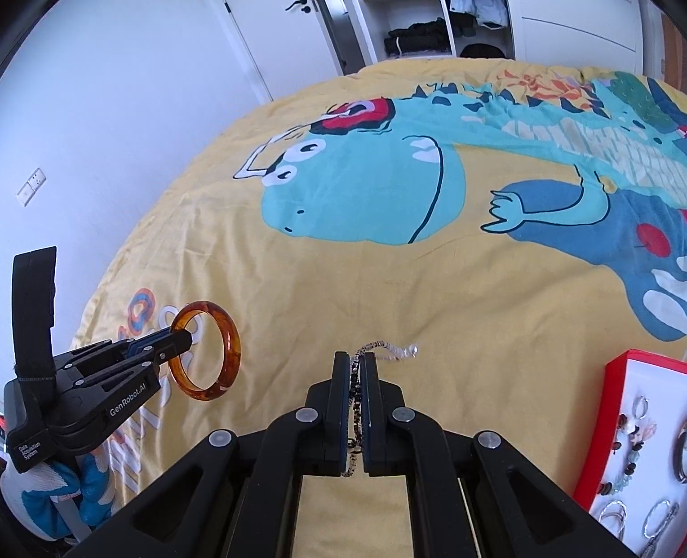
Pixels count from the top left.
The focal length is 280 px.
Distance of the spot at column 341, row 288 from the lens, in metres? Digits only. 0.280
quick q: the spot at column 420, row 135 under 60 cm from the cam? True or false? true
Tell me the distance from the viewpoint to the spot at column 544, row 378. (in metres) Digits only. 0.167
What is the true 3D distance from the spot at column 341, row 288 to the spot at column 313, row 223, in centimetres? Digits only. 11.6
